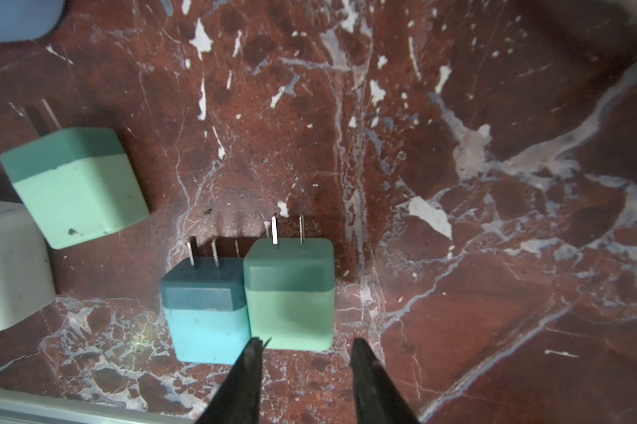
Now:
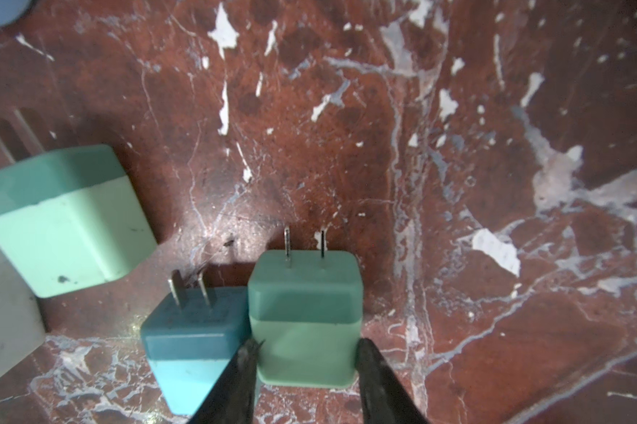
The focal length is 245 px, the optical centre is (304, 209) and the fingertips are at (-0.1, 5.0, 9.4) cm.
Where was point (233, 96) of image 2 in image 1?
[209, 89]
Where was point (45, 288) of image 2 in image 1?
[57, 239]
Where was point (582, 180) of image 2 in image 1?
[493, 153]
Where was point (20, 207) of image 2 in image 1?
[43, 171]
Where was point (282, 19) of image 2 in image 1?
[245, 29]
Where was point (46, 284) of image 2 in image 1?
[59, 235]
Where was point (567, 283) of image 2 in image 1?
[494, 244]
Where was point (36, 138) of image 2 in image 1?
[56, 119]
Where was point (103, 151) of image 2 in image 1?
[108, 132]
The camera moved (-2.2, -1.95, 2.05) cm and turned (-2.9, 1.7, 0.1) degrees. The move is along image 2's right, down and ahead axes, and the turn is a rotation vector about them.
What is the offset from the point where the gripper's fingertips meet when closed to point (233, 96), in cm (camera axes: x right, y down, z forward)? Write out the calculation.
Same point in image 1: (209, 89)
Lens distortion: small
Corrected for the turn = (209, 89) rotated by (2.9, -1.7, -0.1) degrees = (198, 72)
Parallax in x = 198 - 233 = -35 px
Pixels from centre = 198 - 304 = -106 px
Depth = (focal length · move right - pixels from centre · move ahead) / parallax = (245 · (-2.2) - (-106) · 2.05) / (-35) = (-539 - (-217.3)) / (-35) = -321.7 / (-35) = 9.2 cm
Right of the camera ≈ -2.7 cm
Down from the camera ≈ -4.0 cm
From the fingertips = (right, down, depth) - fingertips = (-2.7, -4.0, 9.2) - (-0.1, 5.0, 9.4) = (-2.6, -9.0, -0.2) cm
Between the fingers? no
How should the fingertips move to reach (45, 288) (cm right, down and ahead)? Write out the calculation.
Same point in image 1: (57, 239)
Lens distortion: small
Corrected for the turn = (57, 239) rotated by (2.9, -1.7, -0.1) degrees = (43, 228)
Parallax in y = 228 - 288 = -60 px
Pixels from centre = 228 - 209 = 19 px
Depth = (focal length · move down - pixels from centre · move ahead) / parallax = (245 · (-1.95) - 19 · 2.05) / (-60) = (-477.75 - 38.95) / (-60) = -516.7 / (-60) = 8.6 cm
Right of the camera ≈ -9.1 cm
Down from the camera ≈ 2.6 cm
From the fingertips = (right, down, depth) - fingertips = (-9.1, 2.6, 8.6) - (-0.1, 5.0, 9.4) = (-9.0, -2.4, -0.8) cm
Between the fingers? no
